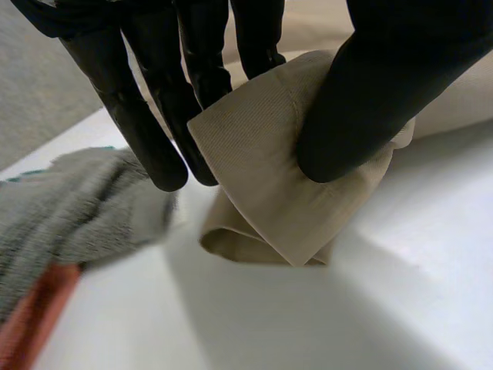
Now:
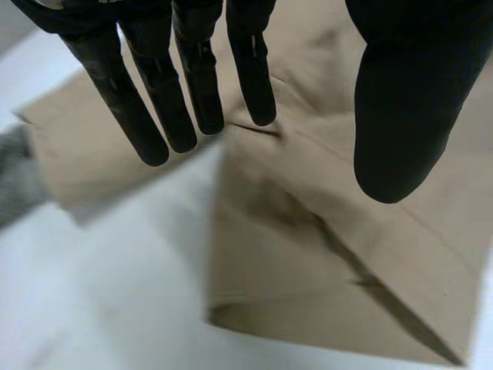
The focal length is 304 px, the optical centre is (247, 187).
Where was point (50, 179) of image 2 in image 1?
[167, 212]
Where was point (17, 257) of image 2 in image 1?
[103, 321]
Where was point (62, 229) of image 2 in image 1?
[171, 292]
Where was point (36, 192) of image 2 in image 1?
[148, 227]
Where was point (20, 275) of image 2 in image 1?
[100, 355]
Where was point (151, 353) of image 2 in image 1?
out of view
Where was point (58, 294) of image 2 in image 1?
out of view
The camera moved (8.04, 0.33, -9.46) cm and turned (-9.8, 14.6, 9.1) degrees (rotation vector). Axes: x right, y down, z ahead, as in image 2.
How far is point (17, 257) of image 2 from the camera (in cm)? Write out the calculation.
In image 1: (103, 321)
Lens distortion: small
Corrected for the turn = (103, 321) rotated by (9.8, -14.6, -9.1) degrees = (31, 307)
Disparity in y = 307 - 257 = 50 px
Pixels from centre = 307 - 187 = 120 px
Depth = (focal length · move down - pixels from centre · move ahead) / disparity = (304 · 0.33 - 120 · (-9.46)) / 50 = (100.32 - (-1135.2)) / 50 = 1235.52 / 50 = 24.7 cm
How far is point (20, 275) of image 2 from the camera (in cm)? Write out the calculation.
In image 1: (100, 355)
Lens distortion: small
Corrected for the turn = (100, 355) rotated by (9.8, -14.6, -9.1) degrees = (37, 340)
Disparity in y = 340 - 275 = 65 px
Pixels from centre = 340 - 187 = 153 px
Depth = (focal length · move down - pixels from centre · move ahead) / disparity = (304 · 0.33 - 153 · (-9.46)) / 65 = (100.32 - (-1447.38)) / 65 = 1547.7 / 65 = 23.8 cm
